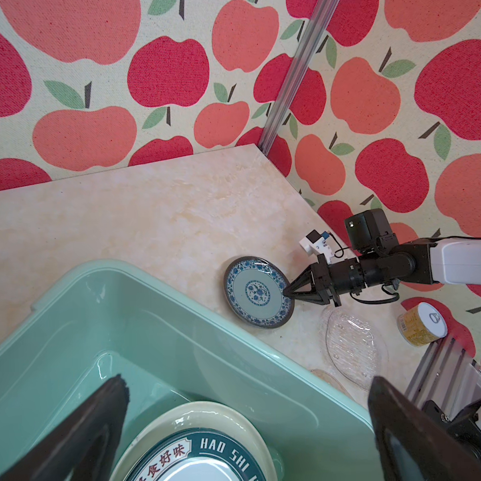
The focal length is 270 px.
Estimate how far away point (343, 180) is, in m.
0.76
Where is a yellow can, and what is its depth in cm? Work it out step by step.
Pixel: (421, 325)
Edges: (403, 336), (440, 315)
Size in pixels = √((440 − 403)² + (336 − 315)²) = 43 px
Physical size ≈ 9.4 cm
Depth = focal length × physical size / size in pixels = 270 × 9.4 / 43 = 59.0 cm
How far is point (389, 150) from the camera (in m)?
0.65
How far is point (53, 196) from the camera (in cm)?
50.7
